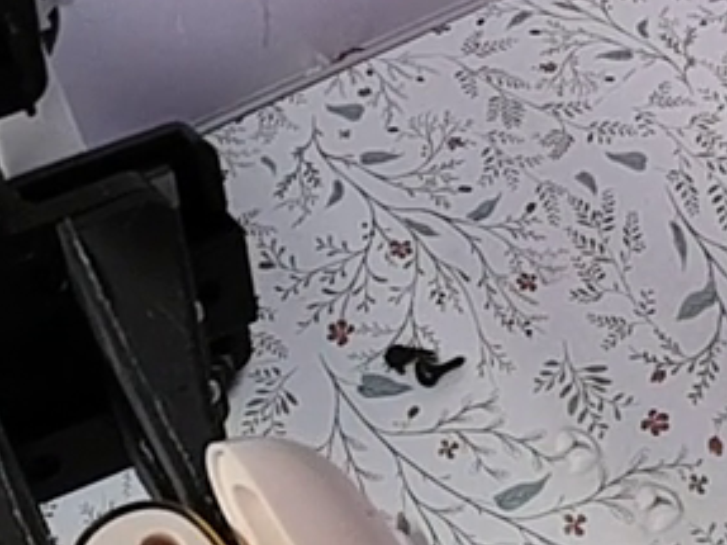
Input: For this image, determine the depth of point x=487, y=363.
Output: 20.9 inches
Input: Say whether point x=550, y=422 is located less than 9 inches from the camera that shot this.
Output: No
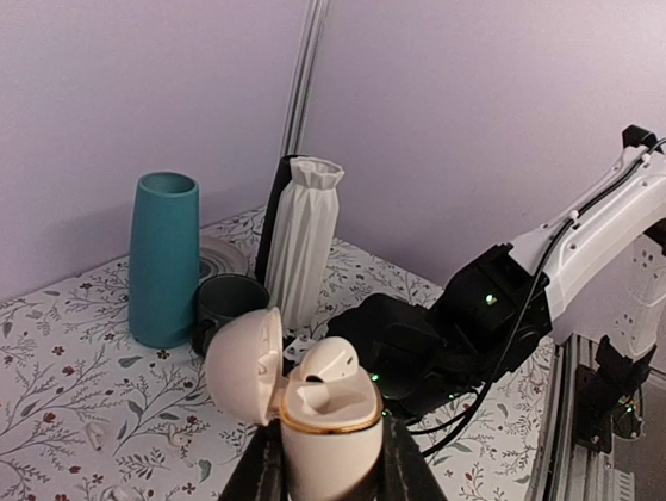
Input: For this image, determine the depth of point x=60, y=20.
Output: 15.0 inches
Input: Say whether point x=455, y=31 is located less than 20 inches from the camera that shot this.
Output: No
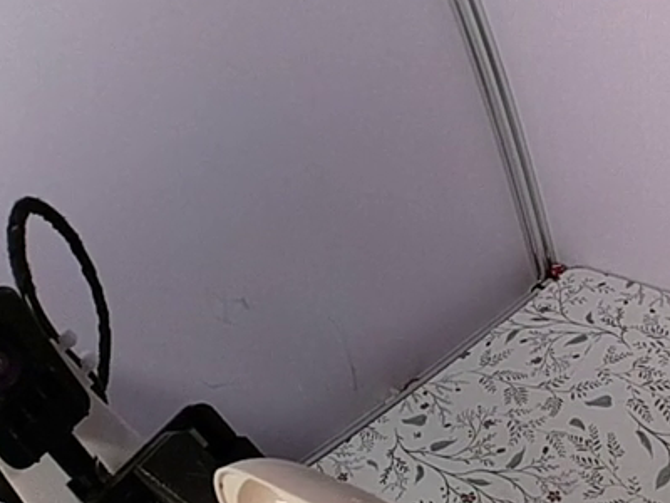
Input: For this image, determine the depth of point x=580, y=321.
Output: 28.0 inches
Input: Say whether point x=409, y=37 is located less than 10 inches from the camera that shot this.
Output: No
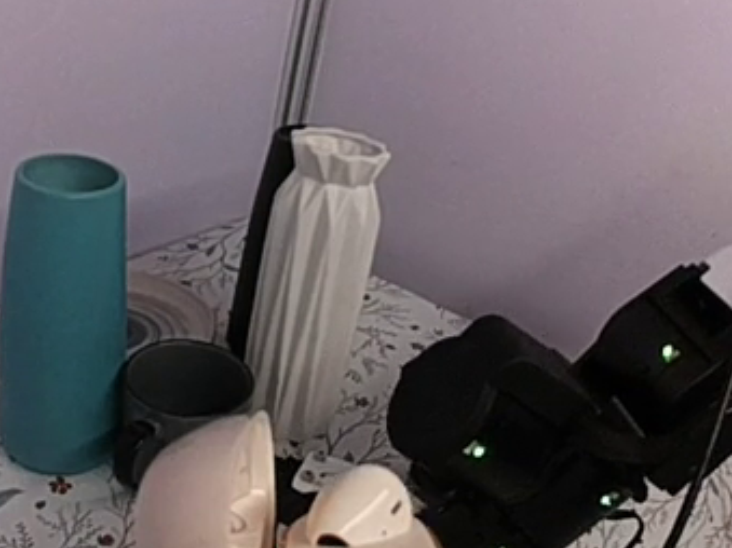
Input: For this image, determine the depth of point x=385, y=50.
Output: 34.0 inches
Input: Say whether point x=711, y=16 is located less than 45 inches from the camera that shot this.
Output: Yes
